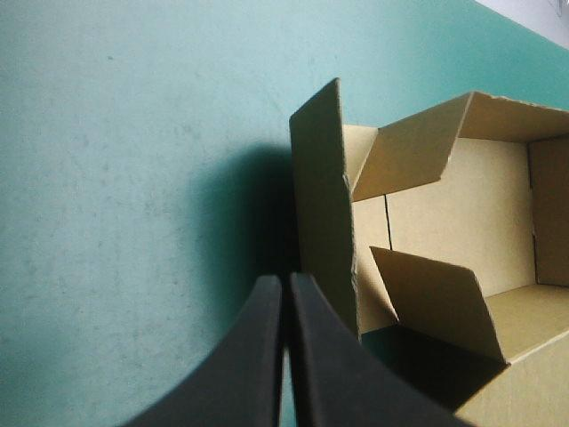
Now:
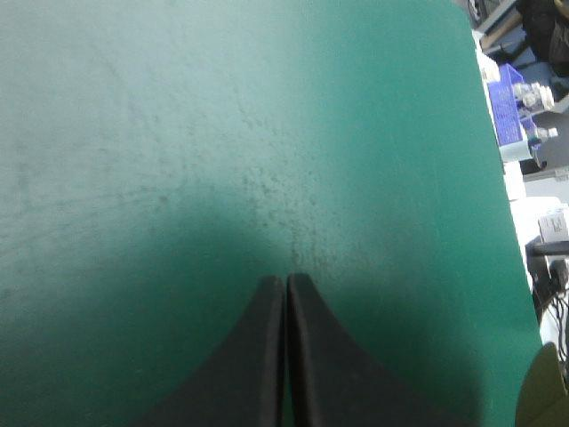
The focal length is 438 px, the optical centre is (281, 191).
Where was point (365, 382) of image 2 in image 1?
on the gripper
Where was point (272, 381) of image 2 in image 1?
on the gripper
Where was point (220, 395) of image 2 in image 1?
on the gripper
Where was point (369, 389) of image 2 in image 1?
on the gripper
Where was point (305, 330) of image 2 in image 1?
on the gripper
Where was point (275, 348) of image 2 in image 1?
on the gripper
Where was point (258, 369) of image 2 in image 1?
on the gripper
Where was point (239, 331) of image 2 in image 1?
on the gripper
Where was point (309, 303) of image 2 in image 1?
on the gripper
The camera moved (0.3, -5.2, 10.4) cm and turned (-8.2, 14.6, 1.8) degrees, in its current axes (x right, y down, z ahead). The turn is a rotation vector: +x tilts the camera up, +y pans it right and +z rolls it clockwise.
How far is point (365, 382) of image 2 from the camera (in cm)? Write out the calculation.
In image 1: it moves with the camera, so can't triangulate
Depth by eye: about 6.9 cm
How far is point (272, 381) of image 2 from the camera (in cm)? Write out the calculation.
In image 1: it moves with the camera, so can't triangulate
Depth by eye: about 7.3 cm
